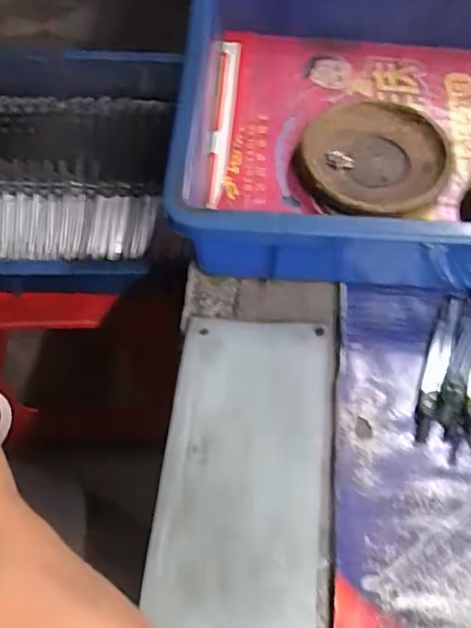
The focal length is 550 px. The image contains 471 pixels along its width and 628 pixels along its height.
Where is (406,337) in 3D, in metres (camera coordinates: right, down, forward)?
(0.119, 0.017, 0.374)

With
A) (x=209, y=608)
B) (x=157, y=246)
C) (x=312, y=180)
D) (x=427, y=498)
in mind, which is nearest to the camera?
(x=209, y=608)

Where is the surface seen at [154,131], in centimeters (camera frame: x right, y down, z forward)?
(-8.5, -19.1, 61.1)

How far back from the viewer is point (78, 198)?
0.555 metres

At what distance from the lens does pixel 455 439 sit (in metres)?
0.337

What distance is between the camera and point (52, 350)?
0.751 m

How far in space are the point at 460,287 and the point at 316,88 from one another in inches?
8.49

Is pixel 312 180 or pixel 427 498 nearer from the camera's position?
pixel 427 498

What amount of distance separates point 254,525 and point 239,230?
0.170 m

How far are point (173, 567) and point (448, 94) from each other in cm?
43.5

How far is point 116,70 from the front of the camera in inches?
25.57

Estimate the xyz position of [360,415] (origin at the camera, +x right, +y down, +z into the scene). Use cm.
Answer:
(8.0, 6.6, 34.2)

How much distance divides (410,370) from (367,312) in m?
0.052

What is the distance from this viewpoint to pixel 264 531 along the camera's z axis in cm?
30.2

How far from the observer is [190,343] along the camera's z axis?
14.24 inches

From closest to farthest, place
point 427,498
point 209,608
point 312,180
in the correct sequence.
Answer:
point 209,608 < point 427,498 < point 312,180

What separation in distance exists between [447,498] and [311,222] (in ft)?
0.608

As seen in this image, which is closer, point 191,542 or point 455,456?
point 191,542

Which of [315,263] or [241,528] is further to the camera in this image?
[315,263]

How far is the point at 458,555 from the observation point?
300 millimetres

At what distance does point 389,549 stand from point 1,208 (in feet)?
1.542

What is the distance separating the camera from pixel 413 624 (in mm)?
283

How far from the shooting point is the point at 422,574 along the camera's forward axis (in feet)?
0.969
